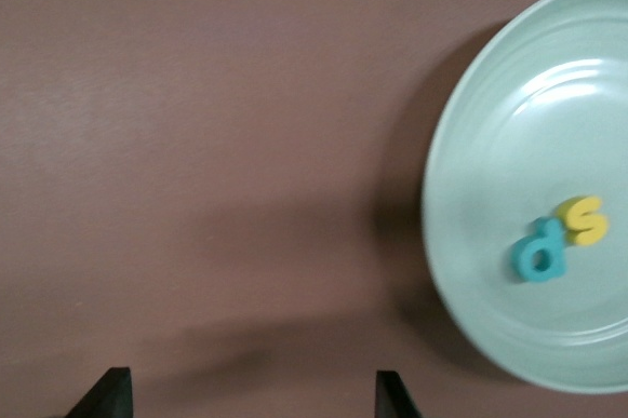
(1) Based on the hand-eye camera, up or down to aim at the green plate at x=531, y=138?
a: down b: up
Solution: b: up
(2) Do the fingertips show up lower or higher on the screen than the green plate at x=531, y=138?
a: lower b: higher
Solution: a: lower
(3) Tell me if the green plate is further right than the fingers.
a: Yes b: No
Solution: a: Yes
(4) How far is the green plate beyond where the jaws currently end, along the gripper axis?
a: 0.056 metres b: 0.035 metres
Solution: a: 0.056 metres
